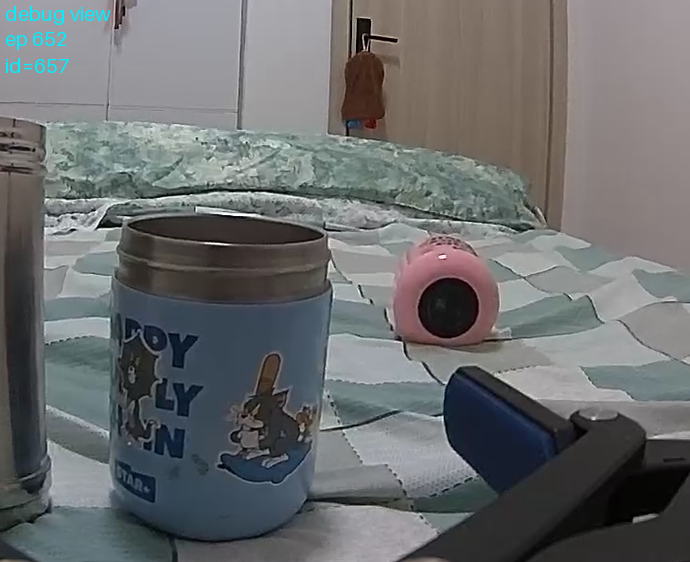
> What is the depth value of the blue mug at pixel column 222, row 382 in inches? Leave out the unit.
9.0
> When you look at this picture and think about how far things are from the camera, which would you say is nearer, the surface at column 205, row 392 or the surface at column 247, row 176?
surface at column 205, row 392
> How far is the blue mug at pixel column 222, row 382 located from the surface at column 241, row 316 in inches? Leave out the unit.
0.9
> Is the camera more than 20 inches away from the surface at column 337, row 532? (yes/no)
no
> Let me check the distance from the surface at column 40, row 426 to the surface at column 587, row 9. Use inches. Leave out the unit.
102.2
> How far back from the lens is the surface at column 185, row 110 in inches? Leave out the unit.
86.5
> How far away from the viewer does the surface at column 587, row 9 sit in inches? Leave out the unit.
94.1
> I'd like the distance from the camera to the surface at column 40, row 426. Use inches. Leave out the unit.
9.5
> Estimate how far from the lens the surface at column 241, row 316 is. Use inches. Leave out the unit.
9.0
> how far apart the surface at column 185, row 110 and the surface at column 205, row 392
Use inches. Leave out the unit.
83.0
